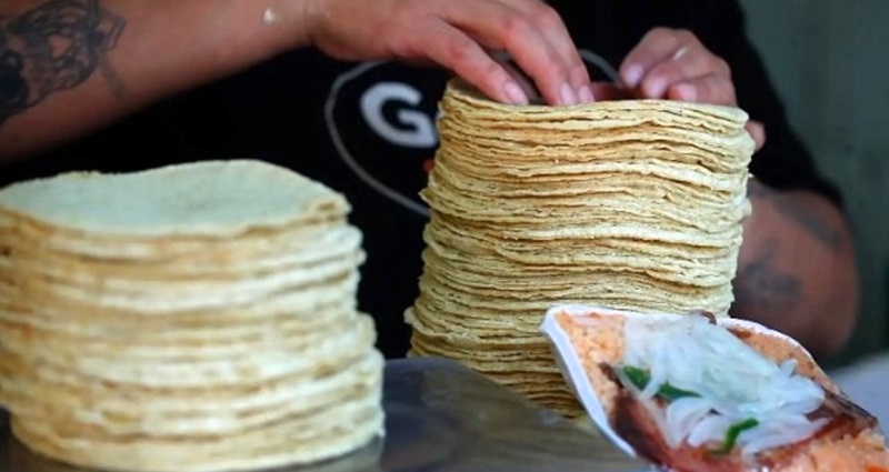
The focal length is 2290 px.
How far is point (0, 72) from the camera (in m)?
1.212
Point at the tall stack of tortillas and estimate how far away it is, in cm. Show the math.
Position in the image: (572, 226)
Endpoints: (406, 315), (752, 146)
Span in the image = √((752 − 406)² + (315 − 146)²) = 385 px
Actual span ≈ 18.0 cm
Depth = focal length × actual span ÷ span in the image = 2290 × 18.0 ÷ 385 = 107.1 cm
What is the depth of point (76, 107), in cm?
122.6
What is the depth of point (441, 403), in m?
0.941
